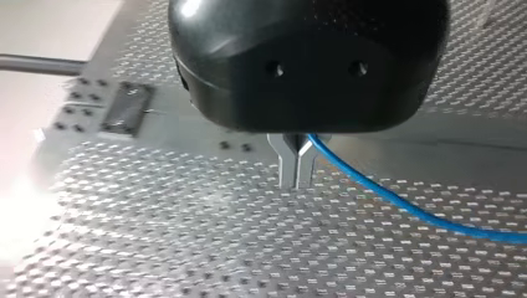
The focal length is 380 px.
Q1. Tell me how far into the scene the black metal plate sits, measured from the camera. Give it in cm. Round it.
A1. 54

